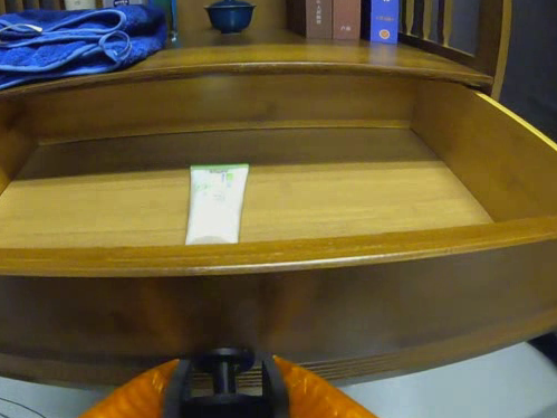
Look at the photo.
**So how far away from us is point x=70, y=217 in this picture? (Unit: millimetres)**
278

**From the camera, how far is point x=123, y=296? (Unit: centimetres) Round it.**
11

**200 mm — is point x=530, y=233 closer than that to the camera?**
Yes.

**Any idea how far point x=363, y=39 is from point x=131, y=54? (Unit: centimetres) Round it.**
30

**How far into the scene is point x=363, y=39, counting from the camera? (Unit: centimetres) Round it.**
42

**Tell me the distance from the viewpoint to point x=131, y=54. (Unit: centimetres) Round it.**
26

